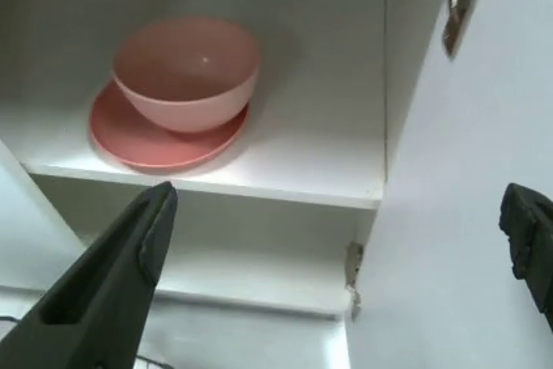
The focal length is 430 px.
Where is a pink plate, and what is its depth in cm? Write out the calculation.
Position in the image: (152, 148)
Endpoints: (90, 119), (230, 142)
Span in pixels = sqrt((230 - 90)^2 + (142 - 119)^2) = 142 px
Real span: about 14.4 cm
Distance = focal length * real span / span in pixels = 430 * 14.4 / 142 = 43.6 cm
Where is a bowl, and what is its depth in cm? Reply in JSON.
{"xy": [187, 62], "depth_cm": 44.7}
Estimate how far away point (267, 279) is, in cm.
65.4
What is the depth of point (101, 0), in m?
0.545
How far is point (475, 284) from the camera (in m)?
0.223
